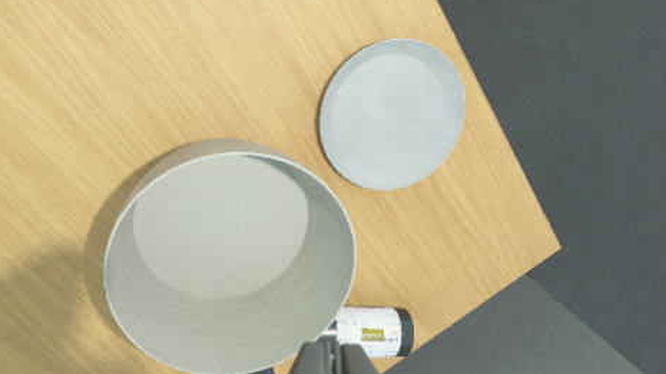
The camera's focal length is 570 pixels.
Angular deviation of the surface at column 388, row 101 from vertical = 90°
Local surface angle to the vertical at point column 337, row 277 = 7°
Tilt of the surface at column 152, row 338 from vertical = 6°
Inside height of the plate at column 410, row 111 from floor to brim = 0.014 m
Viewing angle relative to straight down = 27°
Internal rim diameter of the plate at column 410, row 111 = 0.144 m
